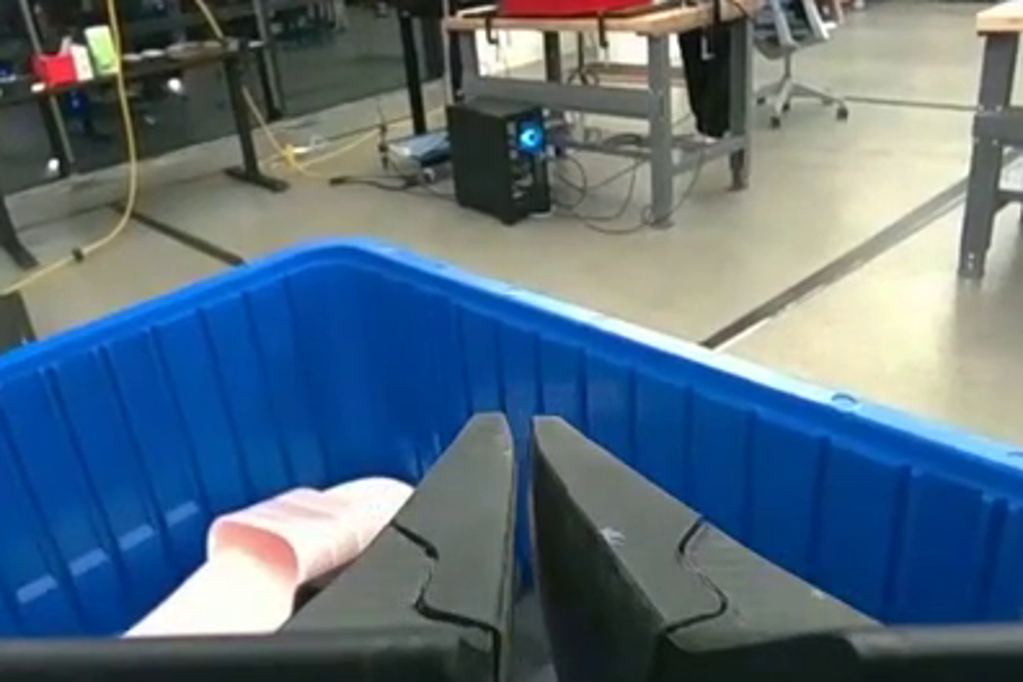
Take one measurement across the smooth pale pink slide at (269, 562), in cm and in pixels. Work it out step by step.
Actual span ≈ 6.2 cm
Edge pixels: (225, 514), (296, 590)
Span in the image = √((296 − 225)² + (590 − 514)²) = 104 px
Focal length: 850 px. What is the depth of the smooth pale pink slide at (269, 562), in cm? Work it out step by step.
Depth = focal length × actual span ÷ span in the image = 850 × 6.2 ÷ 104 = 50.7 cm
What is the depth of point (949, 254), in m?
3.029
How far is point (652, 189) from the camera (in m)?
3.780
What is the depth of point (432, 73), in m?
5.180
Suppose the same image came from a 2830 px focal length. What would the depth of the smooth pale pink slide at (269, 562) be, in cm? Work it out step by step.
Depth = focal length × actual span ÷ span in the image = 2830 × 6.2 ÷ 104 = 168.7 cm
